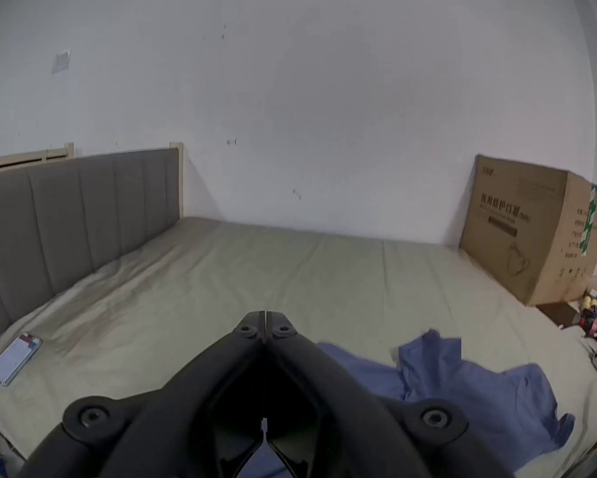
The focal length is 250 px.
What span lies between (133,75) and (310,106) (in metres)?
1.002

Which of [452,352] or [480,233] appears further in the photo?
[480,233]

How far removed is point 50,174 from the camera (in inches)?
15.29

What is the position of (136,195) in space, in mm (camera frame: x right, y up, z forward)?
(-595, 148, 779)

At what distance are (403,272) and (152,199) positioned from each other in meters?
1.026

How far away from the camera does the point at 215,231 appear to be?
3.511ft

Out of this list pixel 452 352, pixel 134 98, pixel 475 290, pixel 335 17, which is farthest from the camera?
pixel 134 98

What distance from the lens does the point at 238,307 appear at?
0.614 m

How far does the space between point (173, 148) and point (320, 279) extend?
2.904 feet

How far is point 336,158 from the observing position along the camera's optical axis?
1.119 m

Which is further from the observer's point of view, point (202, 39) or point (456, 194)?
point (456, 194)

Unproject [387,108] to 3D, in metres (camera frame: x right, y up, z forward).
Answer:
(0.435, 0.591, 1.019)

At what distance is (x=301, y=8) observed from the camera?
0.844 metres

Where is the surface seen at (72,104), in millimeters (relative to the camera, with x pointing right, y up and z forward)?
(-1457, 838, 992)

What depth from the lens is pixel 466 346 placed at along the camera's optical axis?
0.527 meters

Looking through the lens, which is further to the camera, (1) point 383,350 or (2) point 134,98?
(2) point 134,98

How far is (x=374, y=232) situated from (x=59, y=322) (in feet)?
4.229

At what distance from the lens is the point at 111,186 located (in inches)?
25.02

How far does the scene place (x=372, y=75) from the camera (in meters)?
0.964

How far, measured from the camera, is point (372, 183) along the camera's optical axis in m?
1.154

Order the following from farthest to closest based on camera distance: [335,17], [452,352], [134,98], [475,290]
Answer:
[134,98]
[335,17]
[475,290]
[452,352]

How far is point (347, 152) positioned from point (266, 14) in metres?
0.795

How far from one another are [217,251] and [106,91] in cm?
121.2
